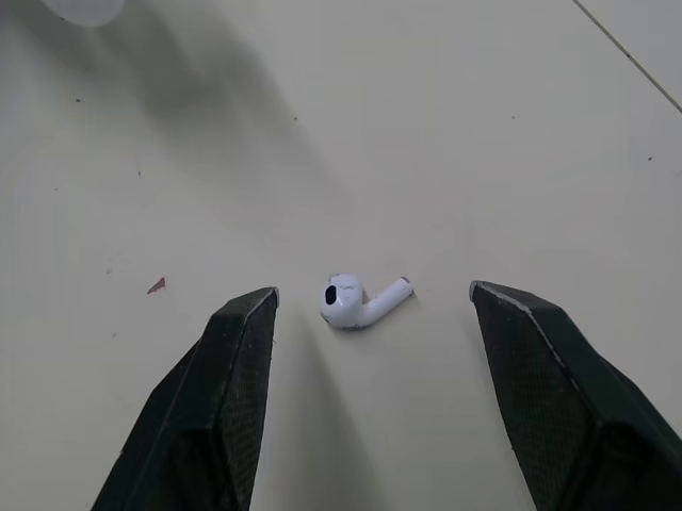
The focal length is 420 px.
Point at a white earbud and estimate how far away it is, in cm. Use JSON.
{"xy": [342, 308], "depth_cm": 12.8}
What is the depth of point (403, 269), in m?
0.14
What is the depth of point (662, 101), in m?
0.18
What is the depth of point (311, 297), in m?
0.14
